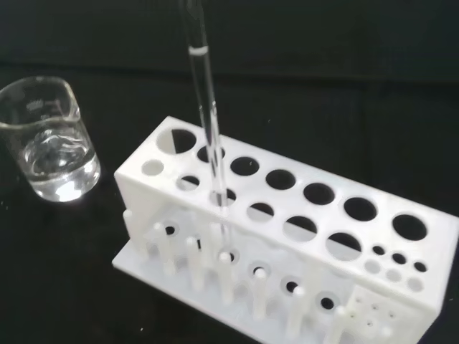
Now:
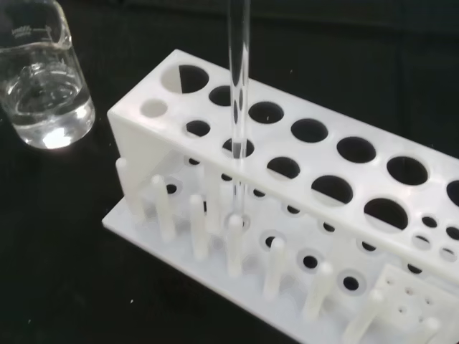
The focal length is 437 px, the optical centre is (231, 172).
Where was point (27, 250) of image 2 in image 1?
[49, 292]
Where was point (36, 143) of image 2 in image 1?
[51, 197]
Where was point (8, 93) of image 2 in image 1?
[25, 159]
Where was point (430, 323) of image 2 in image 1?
[384, 332]
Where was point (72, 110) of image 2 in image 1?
[80, 166]
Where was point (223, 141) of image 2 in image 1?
[210, 192]
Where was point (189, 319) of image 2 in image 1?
[192, 343]
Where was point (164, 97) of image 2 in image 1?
[161, 157]
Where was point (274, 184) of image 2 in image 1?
[253, 226]
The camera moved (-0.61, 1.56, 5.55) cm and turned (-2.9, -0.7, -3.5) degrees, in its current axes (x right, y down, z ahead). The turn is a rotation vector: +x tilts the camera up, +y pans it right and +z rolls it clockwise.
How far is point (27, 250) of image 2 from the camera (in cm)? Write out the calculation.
In image 1: (49, 292)
Lens distortion: small
Corrected for the turn = (49, 292) rotated by (2.9, 0.7, 3.5) degrees = (51, 257)
Shift in x = 51 − 27 = 24 px
Pixels from centre = 51 − 231 = -180 px
Depth = (focal length × move right − pixels from centre × move ahead) ÷ shift = (437 × (-0.61) − (-180) × 5.55) ÷ 24 = (-266.57 − (-999)) ÷ 24 = 732.43 ÷ 24 = 30.5 cm
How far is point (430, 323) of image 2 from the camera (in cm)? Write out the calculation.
In image 1: (384, 332)
Lens distortion: small
Corrected for the turn = (384, 332) rotated by (2.9, 0.7, 3.5) degrees = (378, 317)
Shift in x = 378 − 430 = -52 px
Pixels from centre = 378 − 231 = 147 px
Depth = (focal length × move right − pixels from centre × move ahead) ÷ shift = (437 × (-0.61) − 147 × 5.55) ÷ (-52) = (-266.57 − 815.85) ÷ (-52) = -1082.42 ÷ (-52) = 20.8 cm
